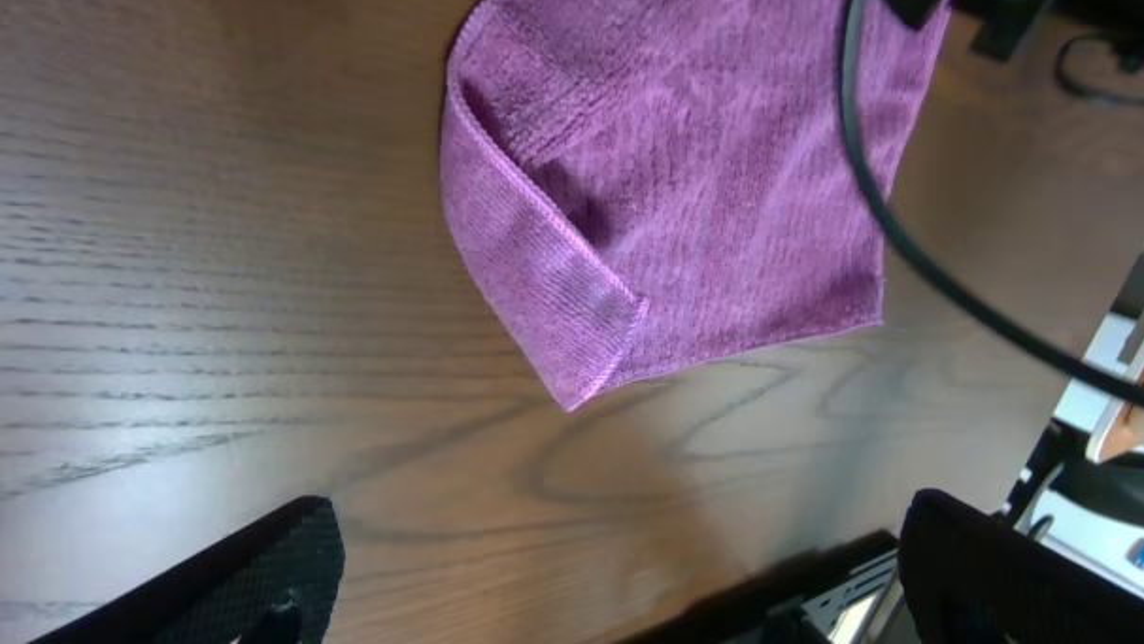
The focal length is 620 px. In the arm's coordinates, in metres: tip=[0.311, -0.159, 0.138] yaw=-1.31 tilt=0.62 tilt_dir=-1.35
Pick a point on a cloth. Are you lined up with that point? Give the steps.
Cloth: at (665, 229)
Where the gripper would land if lowered straight down: (347, 232)
Error right in the image: about 0.133 m
Error up in the image: about -0.024 m
Image right, in the arm's axes = (cos(yaw), sin(yaw)) = (cos(-1.31), sin(-1.31)) = (0.258, -0.966)
Image up, in the arm's axes = (-sin(yaw), cos(yaw)) = (0.966, 0.258)
Move = error right * image right + error up * image up = 0.133 * (0.258, -0.966) + (-0.024) * (0.966, 0.258) = (0.011, -0.135) m
New position = tip + move = (0.311, -0.159) + (0.011, -0.135) = (0.322, -0.294) m
Length of the move = sqrt(0.011^2 + (-0.135)^2) = 0.135 m
Lined up (within 0.02 m)? 0.135 >= 0.02, so no
